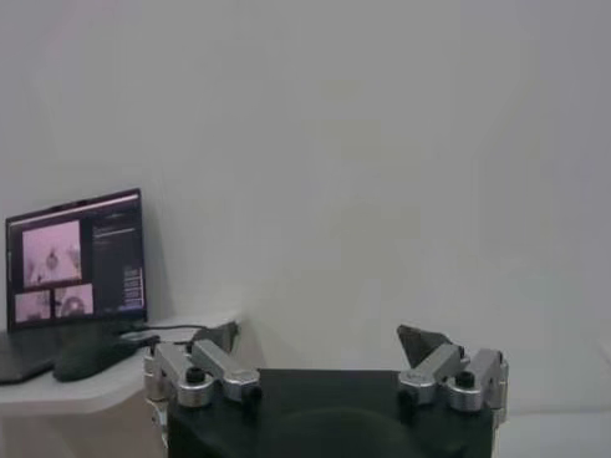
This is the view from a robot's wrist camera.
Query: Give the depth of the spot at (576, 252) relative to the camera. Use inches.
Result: It's roughly 23.6 inches from the lens.
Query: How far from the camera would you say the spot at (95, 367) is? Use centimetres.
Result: Close to 50.9 centimetres.
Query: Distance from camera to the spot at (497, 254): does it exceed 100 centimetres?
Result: No
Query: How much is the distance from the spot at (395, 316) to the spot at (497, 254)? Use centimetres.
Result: Approximately 18.8 centimetres.
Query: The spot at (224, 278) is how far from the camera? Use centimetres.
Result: Maybe 77.1 centimetres.
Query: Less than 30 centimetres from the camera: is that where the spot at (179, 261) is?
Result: No
